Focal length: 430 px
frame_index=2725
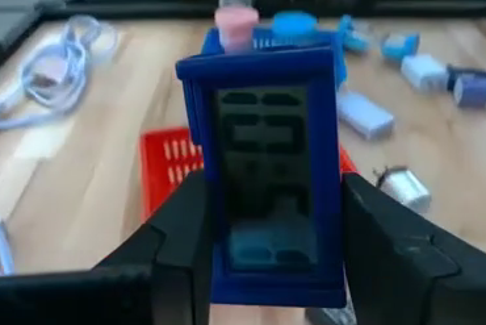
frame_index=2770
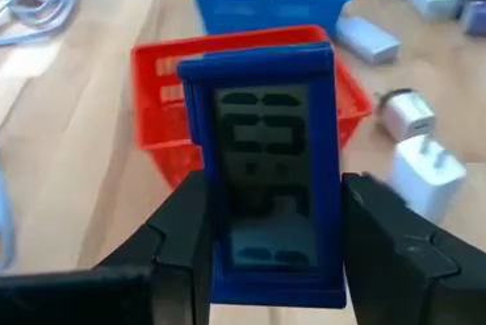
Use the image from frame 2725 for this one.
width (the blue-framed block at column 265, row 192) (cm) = 3.0
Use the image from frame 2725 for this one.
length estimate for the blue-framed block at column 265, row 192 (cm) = 5.7
